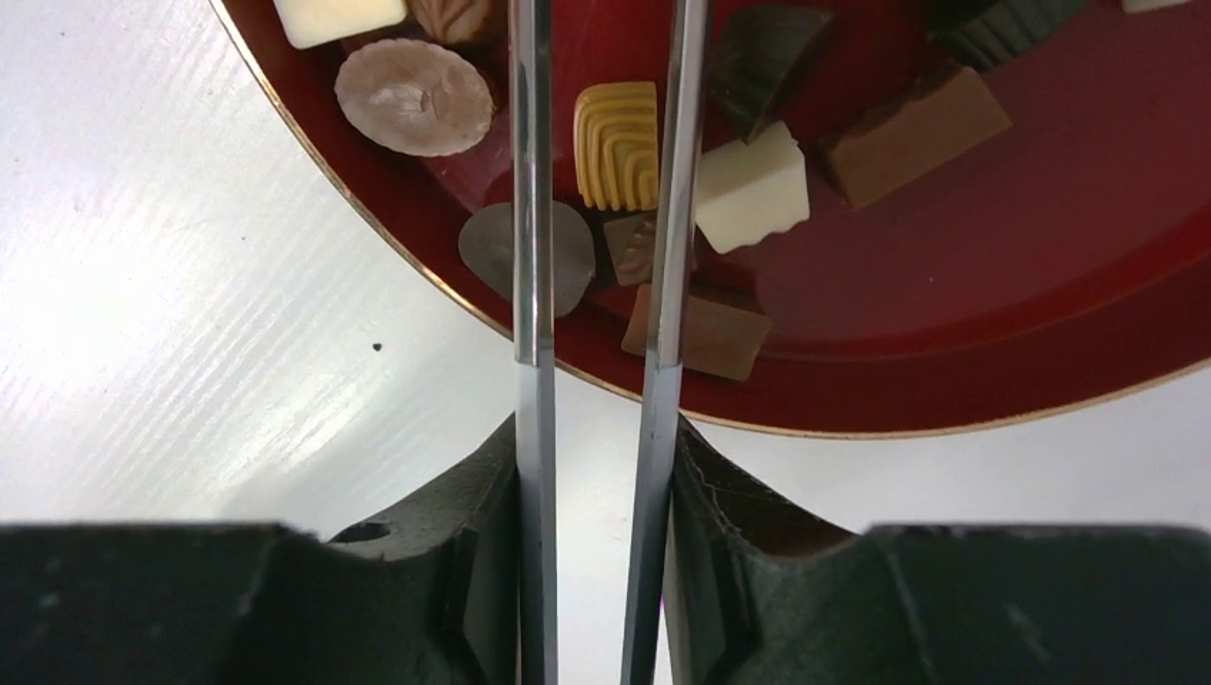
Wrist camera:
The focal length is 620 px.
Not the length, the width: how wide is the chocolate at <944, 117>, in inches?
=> 0.7 in
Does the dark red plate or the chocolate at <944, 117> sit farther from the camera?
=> the dark red plate
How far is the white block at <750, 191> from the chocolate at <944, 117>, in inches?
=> 1.7 in
